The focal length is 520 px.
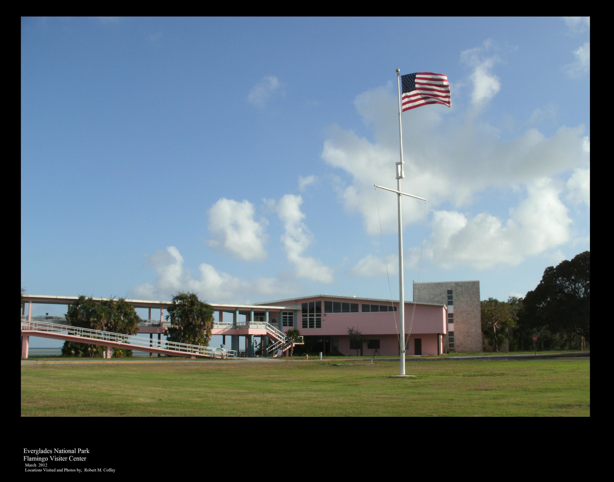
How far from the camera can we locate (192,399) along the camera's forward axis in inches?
436

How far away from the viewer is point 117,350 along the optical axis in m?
41.4

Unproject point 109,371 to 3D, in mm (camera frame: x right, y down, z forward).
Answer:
(-8039, 5344, 21406)

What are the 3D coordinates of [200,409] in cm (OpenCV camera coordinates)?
(-191, 301, 941)

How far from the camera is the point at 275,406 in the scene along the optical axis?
9.95 metres

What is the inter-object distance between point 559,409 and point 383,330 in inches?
1780

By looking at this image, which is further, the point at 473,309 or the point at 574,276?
the point at 473,309

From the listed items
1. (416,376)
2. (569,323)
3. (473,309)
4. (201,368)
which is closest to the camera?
(416,376)

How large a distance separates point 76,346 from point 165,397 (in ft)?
102

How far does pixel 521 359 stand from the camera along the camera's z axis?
3241 cm

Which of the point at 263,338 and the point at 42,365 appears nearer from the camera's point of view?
the point at 42,365

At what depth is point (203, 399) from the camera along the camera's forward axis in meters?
11.1

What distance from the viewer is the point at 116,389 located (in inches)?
513

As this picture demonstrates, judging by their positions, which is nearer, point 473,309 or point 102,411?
point 102,411

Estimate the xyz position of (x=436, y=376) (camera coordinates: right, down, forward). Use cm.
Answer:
(459, 481, 1862)

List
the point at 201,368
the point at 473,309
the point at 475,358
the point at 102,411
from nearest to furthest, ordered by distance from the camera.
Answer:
the point at 102,411, the point at 201,368, the point at 475,358, the point at 473,309

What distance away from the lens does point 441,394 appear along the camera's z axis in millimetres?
12117

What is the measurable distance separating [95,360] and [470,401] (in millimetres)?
27022

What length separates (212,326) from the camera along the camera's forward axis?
1769 inches

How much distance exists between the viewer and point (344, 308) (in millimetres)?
55656

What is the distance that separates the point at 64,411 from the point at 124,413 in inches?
45.1

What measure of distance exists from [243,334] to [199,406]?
135ft

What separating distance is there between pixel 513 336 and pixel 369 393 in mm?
66476
